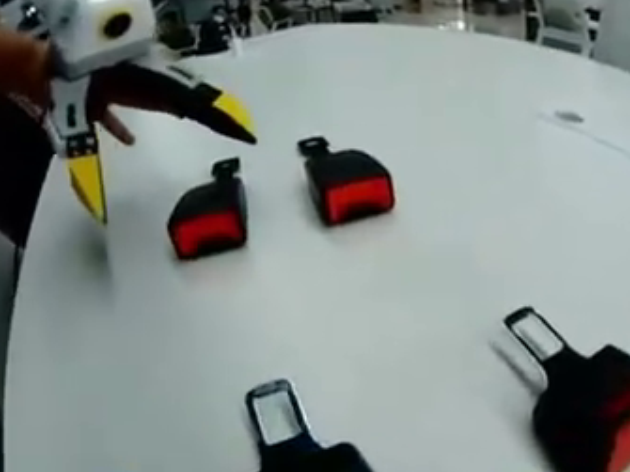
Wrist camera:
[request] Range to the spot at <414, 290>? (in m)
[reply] 0.207 m.
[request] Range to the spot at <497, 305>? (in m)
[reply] 0.189 m.
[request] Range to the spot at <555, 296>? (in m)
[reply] 0.187 m.
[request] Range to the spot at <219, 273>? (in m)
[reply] 0.247 m.
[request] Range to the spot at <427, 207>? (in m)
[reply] 0.271 m.
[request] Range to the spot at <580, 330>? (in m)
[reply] 0.166 m.
